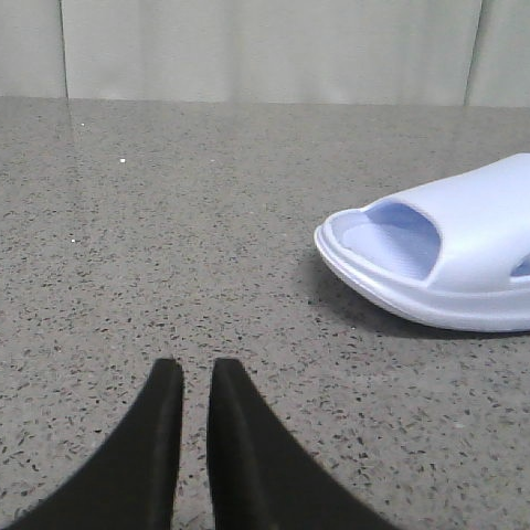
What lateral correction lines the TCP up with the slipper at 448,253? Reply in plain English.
The side offset from the fingertips to the slipper at 448,253 works out to 10.9cm right.
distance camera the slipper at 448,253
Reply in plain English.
The slipper at 448,253 is at a depth of 23.4cm.
